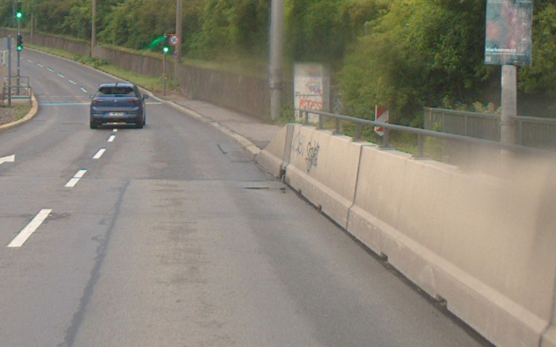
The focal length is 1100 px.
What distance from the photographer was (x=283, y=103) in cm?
3801

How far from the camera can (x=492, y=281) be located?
7228mm

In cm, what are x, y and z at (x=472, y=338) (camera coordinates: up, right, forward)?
(-98, 121, 712)

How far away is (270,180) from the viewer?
17.7m

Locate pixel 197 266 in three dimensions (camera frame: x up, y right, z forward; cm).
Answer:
(-75, -68, 938)

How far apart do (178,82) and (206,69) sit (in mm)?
7512

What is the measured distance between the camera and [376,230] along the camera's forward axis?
10791 mm

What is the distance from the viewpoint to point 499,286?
23.2ft

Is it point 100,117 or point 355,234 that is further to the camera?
point 100,117

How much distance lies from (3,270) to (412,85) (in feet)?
54.6

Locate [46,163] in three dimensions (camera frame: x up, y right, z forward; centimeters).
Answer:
(17, -434, 2044)

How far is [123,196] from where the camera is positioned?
50.1 ft

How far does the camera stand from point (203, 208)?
13581mm

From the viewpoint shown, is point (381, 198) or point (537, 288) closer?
point (537, 288)

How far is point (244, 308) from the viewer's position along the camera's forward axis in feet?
25.2

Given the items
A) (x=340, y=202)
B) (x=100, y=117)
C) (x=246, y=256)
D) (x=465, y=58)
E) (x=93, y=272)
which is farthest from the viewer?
(x=100, y=117)

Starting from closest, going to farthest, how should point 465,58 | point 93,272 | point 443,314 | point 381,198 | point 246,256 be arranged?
1. point 443,314
2. point 93,272
3. point 246,256
4. point 381,198
5. point 465,58

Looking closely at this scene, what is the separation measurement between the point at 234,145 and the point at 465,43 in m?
6.17

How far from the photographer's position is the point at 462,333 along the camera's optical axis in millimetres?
7222

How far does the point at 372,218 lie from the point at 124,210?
3.58 meters

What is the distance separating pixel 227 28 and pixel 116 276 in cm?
4836

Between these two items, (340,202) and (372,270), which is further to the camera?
(340,202)

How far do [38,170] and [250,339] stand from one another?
12.5 metres
